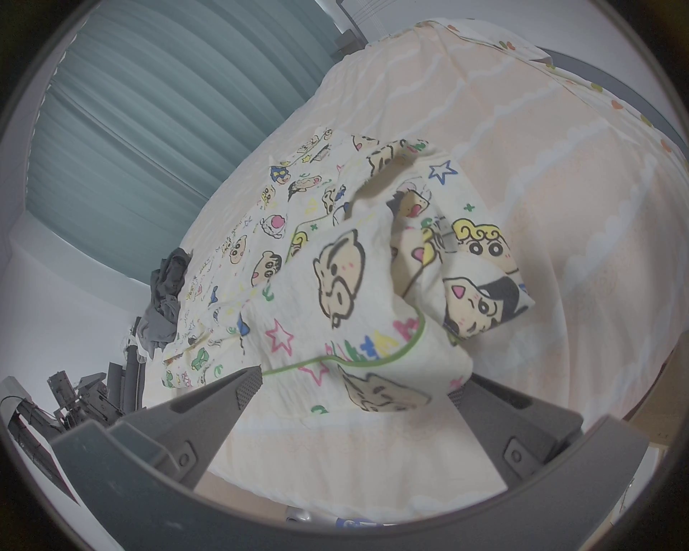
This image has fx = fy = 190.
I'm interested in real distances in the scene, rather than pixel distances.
Q1. what is distance between pixel 218,124 and pixel 285,398
Reply in plain English.
A1. That's roughly 172.3 cm.

Q2. Is pixel 285,398 nearer to the camera than pixel 272,112, or the other way round? Reply in plain English.
A2. That's pixel 285,398.

Q3. Pixel 393,176 — depth? Reply in plain English.
A3. That's 15.8 cm.

Q4. Check: pixel 219,161 nearer than 200 cm to camera?
A4. Yes.

Q5. please estimate depth for pixel 497,343
Reply in plain English.
A5. About 7.7 cm from the camera.

Q6. Relative to the camera, is pixel 218,124 farther off than pixel 395,149?
A6. Yes.

